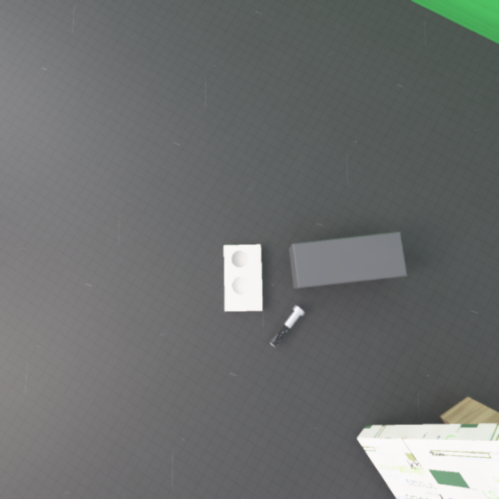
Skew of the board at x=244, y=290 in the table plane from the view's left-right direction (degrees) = 89
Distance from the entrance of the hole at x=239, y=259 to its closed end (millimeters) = 6
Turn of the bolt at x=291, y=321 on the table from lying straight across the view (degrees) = 52
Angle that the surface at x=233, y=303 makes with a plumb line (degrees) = 90
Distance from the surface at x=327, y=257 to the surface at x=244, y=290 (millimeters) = 92
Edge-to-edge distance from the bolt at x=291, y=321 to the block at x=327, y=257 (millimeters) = 17
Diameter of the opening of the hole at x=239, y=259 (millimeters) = 18
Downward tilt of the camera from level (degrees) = 83
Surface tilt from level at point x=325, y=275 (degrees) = 0
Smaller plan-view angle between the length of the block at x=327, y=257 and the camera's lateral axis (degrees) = 6
